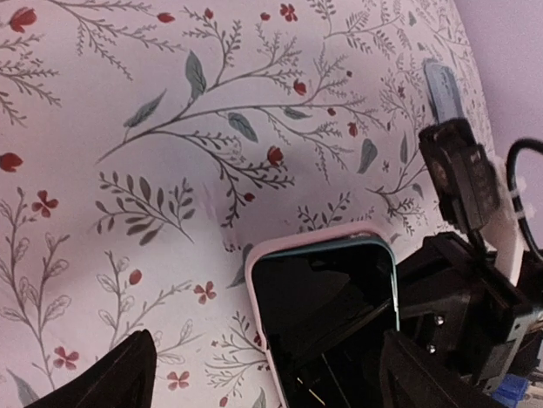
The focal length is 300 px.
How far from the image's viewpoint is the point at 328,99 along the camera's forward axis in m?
0.202

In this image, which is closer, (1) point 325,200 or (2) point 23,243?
(2) point 23,243

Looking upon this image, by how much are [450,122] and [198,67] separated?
13.3cm

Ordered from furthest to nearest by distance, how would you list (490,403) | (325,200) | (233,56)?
(325,200)
(233,56)
(490,403)

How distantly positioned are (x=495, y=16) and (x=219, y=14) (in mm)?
609

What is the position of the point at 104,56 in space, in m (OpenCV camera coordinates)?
(-0.083, -0.074, 0.120)

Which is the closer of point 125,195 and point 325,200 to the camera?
point 125,195

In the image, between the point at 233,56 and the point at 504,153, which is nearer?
the point at 233,56

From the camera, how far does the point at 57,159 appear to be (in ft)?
0.361

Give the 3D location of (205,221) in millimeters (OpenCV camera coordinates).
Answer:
(-34, 9, 152)

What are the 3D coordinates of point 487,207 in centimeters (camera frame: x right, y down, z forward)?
(10.4, 0.2, 11.7)

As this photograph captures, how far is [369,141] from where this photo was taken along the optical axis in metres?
0.228

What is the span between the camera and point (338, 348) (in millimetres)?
141

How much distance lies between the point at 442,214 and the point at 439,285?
3.8cm

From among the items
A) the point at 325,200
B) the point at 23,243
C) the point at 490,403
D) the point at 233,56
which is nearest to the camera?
the point at 490,403

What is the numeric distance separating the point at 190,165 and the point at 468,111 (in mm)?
445

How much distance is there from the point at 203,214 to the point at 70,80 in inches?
3.83

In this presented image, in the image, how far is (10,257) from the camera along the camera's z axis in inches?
3.80

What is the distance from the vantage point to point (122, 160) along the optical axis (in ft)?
0.419

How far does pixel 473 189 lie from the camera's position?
0.115m

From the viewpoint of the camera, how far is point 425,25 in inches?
12.45

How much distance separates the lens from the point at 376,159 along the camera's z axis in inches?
9.15

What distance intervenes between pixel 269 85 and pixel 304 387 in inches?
7.21
